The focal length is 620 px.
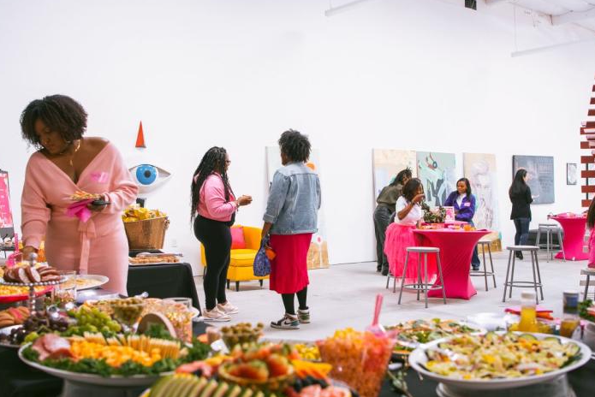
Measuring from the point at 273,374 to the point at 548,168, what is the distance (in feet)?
46.2

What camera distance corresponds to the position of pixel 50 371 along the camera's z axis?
130 cm

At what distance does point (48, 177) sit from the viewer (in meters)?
2.61

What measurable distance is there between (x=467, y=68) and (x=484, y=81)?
22.9 inches

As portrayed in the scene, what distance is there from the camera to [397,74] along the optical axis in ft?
35.2

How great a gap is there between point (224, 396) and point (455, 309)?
557cm

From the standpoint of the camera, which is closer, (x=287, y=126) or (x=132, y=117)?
(x=132, y=117)

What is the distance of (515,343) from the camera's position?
160 centimetres

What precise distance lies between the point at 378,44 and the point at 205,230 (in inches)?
245

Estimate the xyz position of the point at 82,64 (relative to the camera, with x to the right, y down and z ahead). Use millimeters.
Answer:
(-2562, -1597, 7443)

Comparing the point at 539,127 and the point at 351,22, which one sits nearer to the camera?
the point at 351,22

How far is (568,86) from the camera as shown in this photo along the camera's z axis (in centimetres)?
1436

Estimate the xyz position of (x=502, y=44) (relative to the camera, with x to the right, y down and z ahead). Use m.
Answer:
(4.20, -3.15, 12.61)

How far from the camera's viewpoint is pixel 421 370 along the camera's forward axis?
4.36 ft

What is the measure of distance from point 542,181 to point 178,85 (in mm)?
9052

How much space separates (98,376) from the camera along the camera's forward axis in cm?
122

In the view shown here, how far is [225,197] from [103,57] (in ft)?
10.9

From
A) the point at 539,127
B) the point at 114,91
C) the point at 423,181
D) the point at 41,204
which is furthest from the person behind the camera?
the point at 539,127

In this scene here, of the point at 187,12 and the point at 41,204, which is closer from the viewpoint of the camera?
the point at 41,204

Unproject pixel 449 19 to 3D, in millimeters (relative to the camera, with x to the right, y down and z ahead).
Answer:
(2823, -3339, 11528)

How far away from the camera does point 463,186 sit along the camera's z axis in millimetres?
8915

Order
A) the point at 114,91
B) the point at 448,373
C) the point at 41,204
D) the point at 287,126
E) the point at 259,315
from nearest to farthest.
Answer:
the point at 448,373
the point at 41,204
the point at 259,315
the point at 114,91
the point at 287,126

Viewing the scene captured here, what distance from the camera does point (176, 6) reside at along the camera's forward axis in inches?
322
